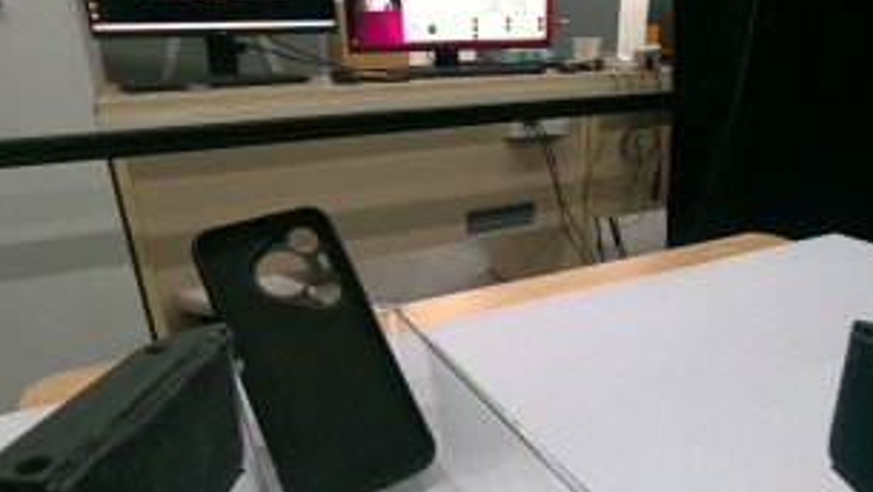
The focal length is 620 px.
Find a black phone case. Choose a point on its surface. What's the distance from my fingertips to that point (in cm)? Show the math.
Where the fingertips would meet: at (521, 349), depth ≈ 11.4 cm
Black phone case: at (330, 393), depth ≈ 32.5 cm
Forward = object depth − fingertip depth = 32.5 − 11.4 = 21.1 cm
Right of the fingertips ≈ -8.2 cm
Down from the fingertips ≈ 3.7 cm
Distance = √(forward² + right² + down²) = √(21.1² + (-8.2)² + 3.7²) = 22.9 cm
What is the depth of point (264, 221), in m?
0.353
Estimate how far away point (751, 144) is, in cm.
148.7
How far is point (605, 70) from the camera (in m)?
1.745
